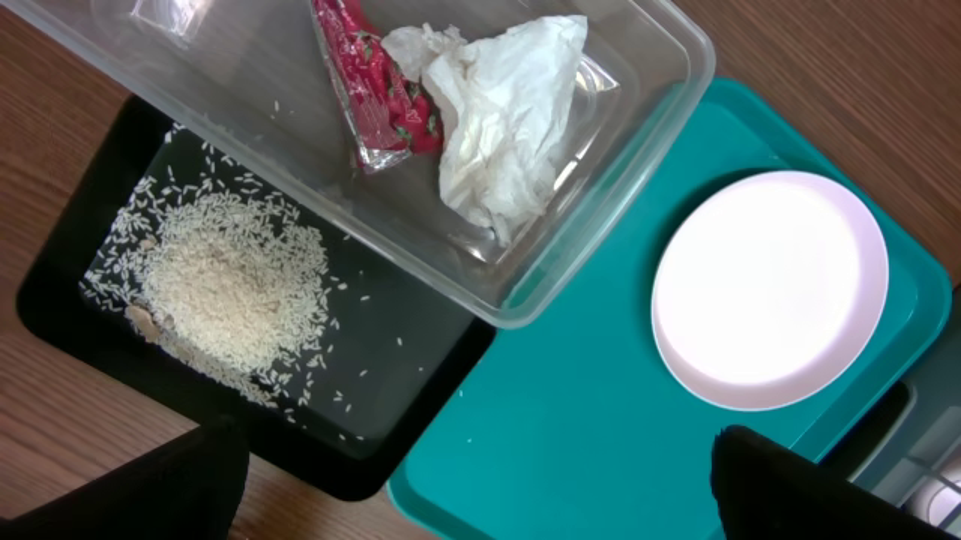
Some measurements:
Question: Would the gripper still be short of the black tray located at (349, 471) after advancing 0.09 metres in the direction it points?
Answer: Yes.

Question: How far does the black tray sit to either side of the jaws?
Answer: 0.106 metres to the left.

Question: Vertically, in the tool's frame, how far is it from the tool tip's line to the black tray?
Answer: 0.240 metres down.

